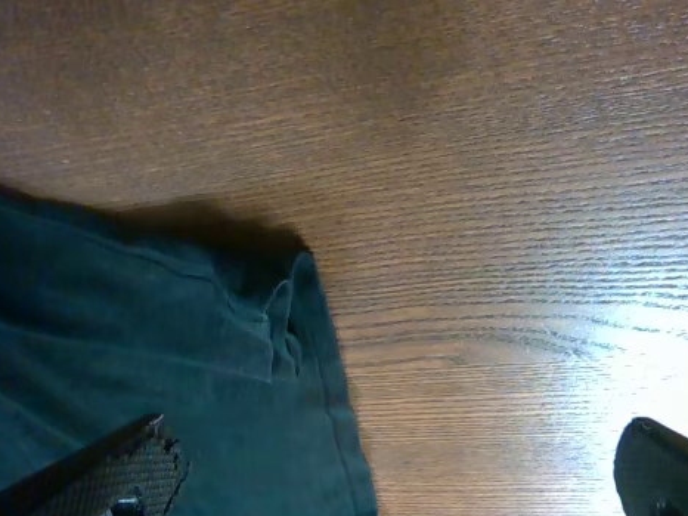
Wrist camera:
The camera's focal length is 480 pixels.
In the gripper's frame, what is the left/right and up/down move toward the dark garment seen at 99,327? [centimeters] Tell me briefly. Shift 13.2 centimetres to the left and 4.2 centimetres down.
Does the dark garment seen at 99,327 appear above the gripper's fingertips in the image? Yes.
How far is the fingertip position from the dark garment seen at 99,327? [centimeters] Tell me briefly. 17.6 centimetres in a straight line.
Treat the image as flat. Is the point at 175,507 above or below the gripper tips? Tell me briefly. In the image, the point at 175,507 is below the gripper tips.
